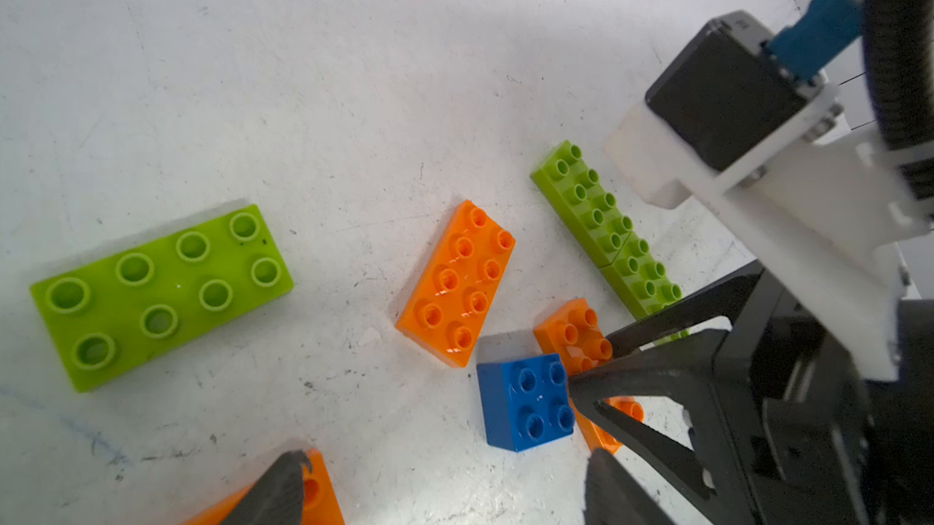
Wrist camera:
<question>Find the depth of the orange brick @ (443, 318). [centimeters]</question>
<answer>16.5 centimeters</answer>
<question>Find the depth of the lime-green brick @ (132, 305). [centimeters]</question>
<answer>11.8 centimeters</answer>
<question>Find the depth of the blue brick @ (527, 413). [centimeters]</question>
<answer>16.1 centimeters</answer>
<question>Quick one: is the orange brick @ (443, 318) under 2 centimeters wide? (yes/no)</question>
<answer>no</answer>
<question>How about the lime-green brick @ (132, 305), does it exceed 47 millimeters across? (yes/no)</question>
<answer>no</answer>
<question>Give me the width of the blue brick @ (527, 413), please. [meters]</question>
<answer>0.036 meters</answer>
